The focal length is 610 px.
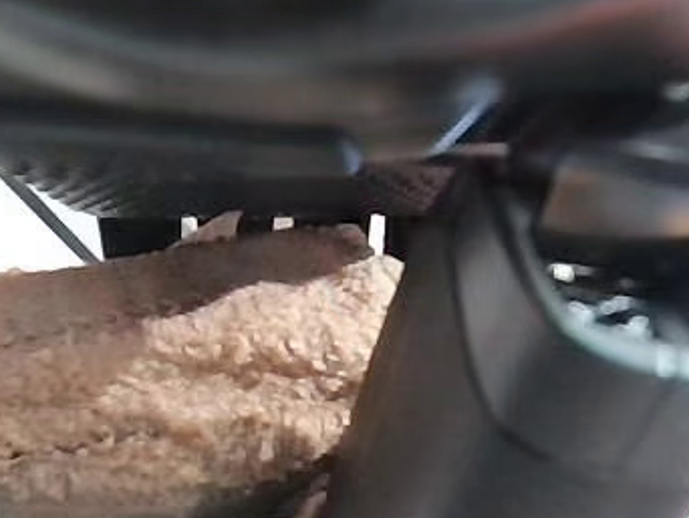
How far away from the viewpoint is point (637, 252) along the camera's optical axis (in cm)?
6.7

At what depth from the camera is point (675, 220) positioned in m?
0.06

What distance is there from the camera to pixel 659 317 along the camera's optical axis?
6.6 centimetres

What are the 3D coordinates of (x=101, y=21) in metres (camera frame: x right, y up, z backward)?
(-0.020, 0.019, -0.054)

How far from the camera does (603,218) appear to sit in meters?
0.07

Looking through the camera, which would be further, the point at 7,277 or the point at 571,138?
the point at 7,277

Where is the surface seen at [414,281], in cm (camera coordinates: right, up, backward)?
(0.8, -0.3, -7.2)

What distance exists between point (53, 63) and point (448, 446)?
0.176 feet

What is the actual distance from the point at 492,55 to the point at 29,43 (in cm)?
4.0

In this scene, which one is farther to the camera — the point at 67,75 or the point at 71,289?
the point at 71,289

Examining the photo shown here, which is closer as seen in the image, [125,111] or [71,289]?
[125,111]

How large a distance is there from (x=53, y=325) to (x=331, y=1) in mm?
55

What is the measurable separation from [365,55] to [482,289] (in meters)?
0.02

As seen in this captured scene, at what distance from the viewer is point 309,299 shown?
0.09 meters

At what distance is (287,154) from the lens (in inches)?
2.61

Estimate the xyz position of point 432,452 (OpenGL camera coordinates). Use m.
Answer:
(0.010, -0.022, -0.068)

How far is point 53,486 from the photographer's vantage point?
0.256 ft

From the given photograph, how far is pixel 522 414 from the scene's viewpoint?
0.199ft

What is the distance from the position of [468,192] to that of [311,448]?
4.4 cm

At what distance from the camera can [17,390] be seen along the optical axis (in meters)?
0.08

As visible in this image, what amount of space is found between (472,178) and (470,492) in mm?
34
